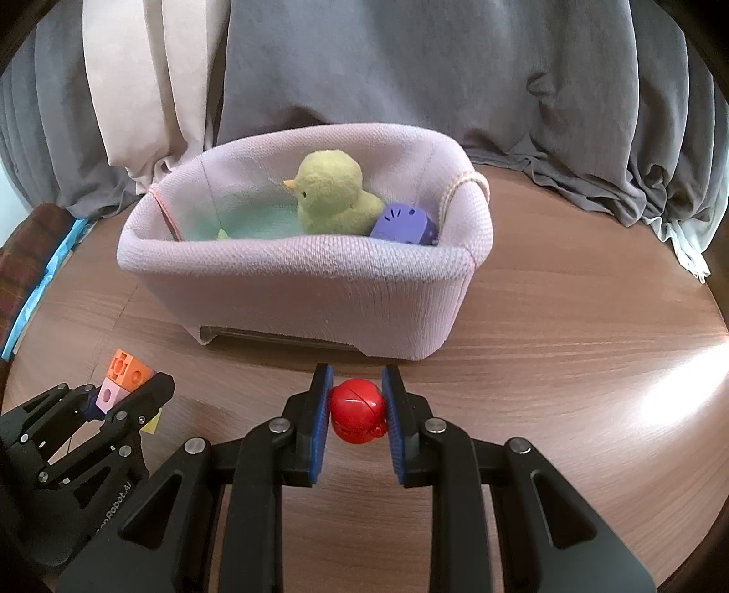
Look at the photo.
What's the depth of the purple perforated toy at (x=403, y=224) in this frame?

17.7 centimeters

hey which is further back, the grey curtain at (x=410, y=69) or the small red plastic toy at (x=357, y=411)

the grey curtain

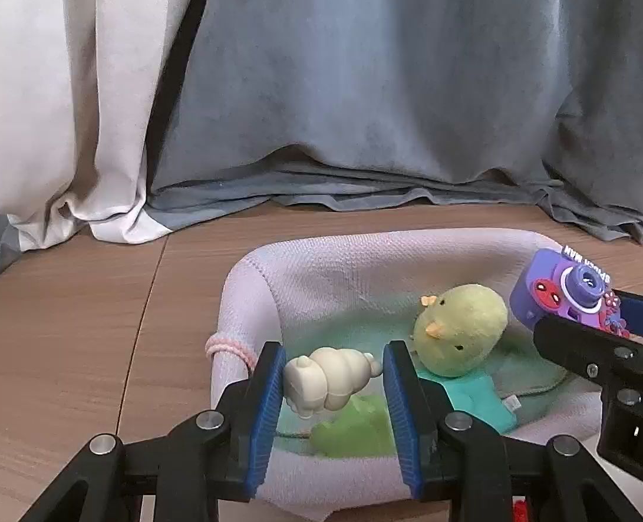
What's the depth of the pink fabric basket at (x=268, y=273) in this frame?

20.9 centimeters

hey which is further back, the cream ridged toy at (x=327, y=376) or the green toy at (x=356, y=429)

the green toy

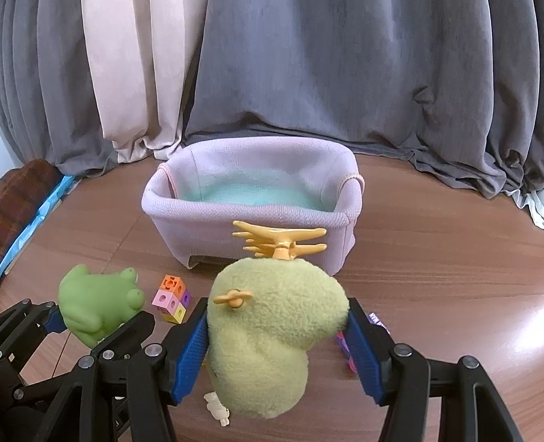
What's the depth of the yellow-green plush chick at (x=269, y=335) in this frame?

8.7 centimeters

hey which is further back, the point at (x=194, y=235) or the point at (x=250, y=260)

the point at (x=194, y=235)

